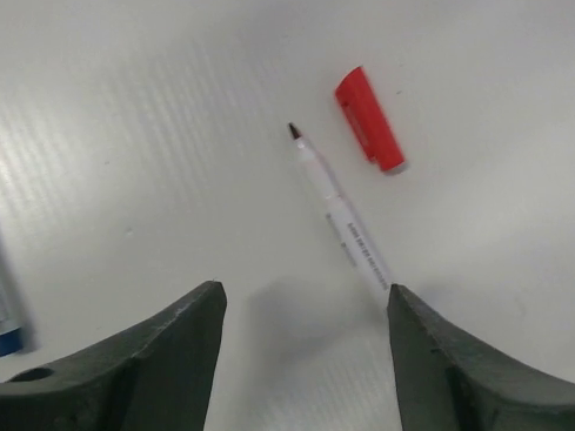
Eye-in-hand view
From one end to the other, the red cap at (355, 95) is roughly 1.6 inches.
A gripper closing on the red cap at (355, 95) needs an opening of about 0.5 inches.
